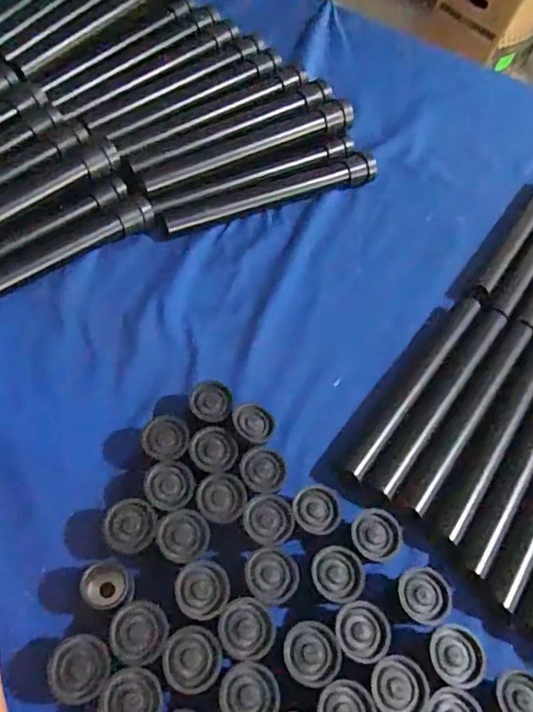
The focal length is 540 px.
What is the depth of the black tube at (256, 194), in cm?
57.0
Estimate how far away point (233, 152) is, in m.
0.55
